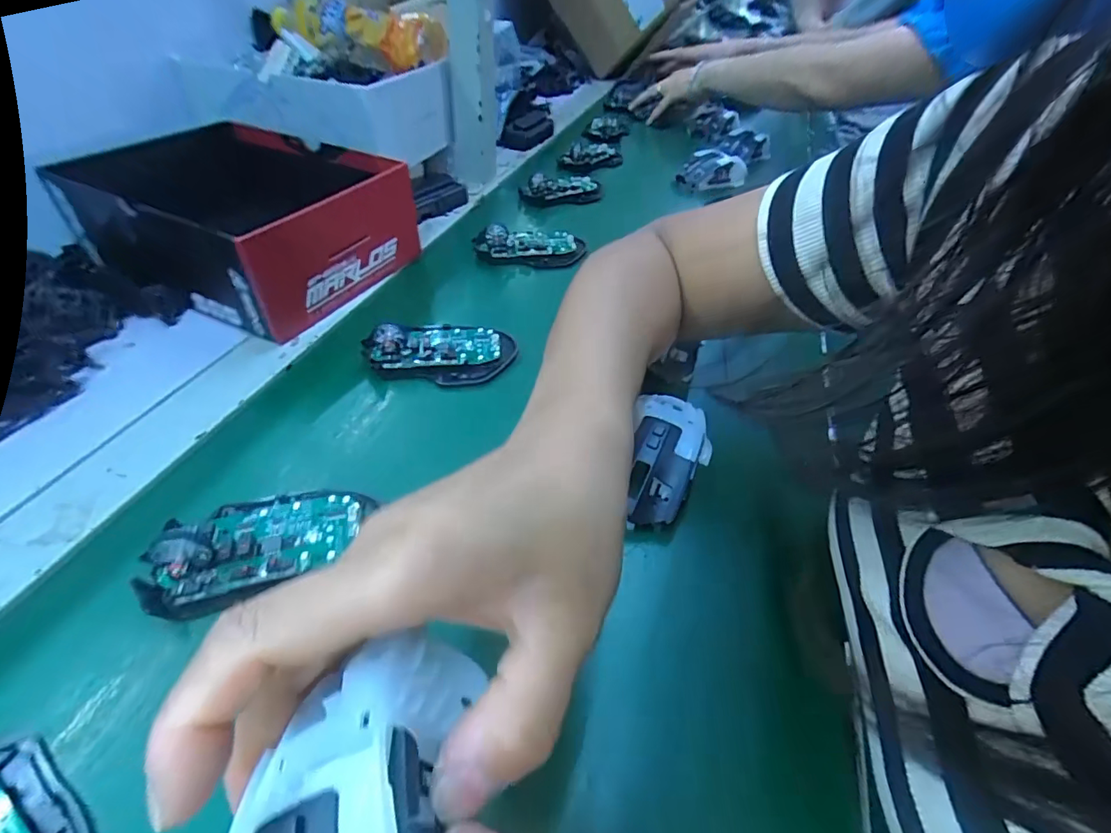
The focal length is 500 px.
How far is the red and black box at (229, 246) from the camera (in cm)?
48.0
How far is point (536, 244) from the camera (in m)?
0.522
